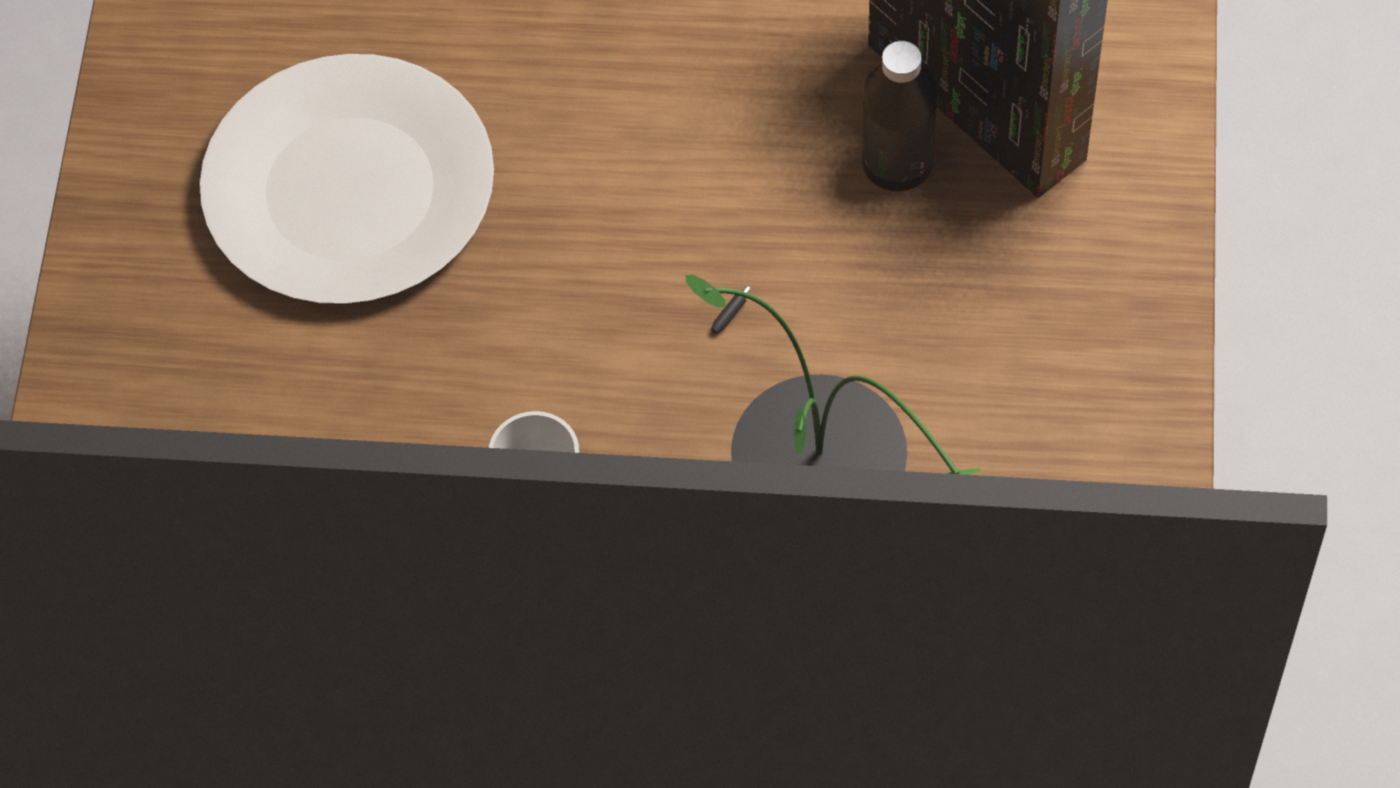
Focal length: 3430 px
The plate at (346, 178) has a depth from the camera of 2.82m.
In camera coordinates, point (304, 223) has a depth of 2.80m.
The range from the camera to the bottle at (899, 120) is 2.71m.
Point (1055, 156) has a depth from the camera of 2.76m.
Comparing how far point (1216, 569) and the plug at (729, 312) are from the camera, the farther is the plug at (729, 312).
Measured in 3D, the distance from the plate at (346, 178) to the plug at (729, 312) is 0.34m.
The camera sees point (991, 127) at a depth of 2.78m.
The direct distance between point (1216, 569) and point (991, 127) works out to 0.78m.
